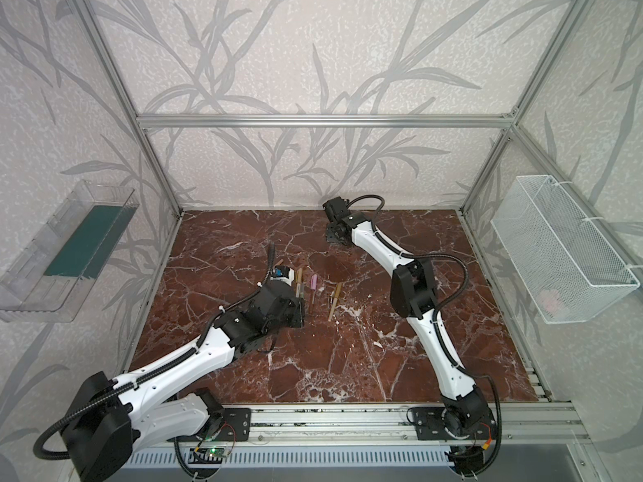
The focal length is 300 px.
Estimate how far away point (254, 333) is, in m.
0.571
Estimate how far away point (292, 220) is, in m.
1.211
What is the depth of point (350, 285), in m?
1.014
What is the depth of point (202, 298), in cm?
98.5
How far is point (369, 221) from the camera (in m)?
0.808
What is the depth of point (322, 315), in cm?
94.8
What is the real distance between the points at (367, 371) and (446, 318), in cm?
30.8
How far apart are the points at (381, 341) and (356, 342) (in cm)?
7.6
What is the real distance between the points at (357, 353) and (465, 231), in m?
0.674
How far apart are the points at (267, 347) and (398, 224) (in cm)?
67.9
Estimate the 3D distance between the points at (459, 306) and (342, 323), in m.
0.381
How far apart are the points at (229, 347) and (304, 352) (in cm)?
39.3
